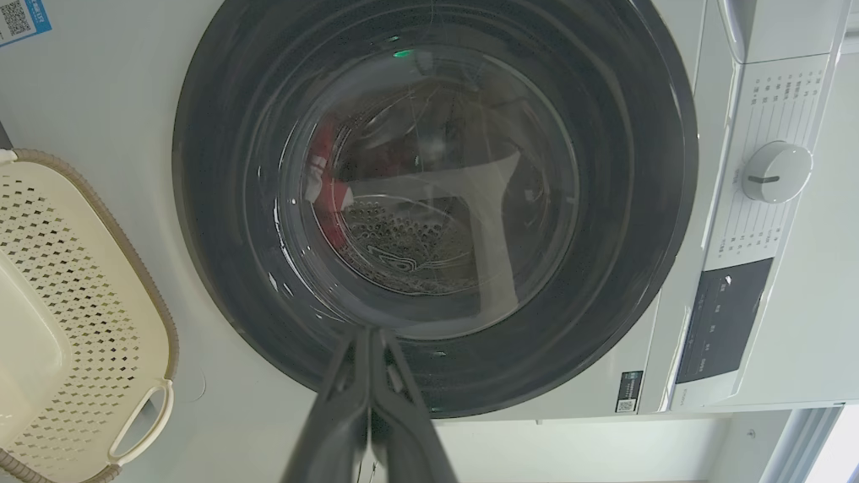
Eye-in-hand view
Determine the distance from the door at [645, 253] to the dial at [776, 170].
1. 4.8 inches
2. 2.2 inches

1

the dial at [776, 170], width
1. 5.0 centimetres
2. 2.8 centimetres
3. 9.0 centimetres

1

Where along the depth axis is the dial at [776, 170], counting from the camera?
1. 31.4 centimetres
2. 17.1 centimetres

1

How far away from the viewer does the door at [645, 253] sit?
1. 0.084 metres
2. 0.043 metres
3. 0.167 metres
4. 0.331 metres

4

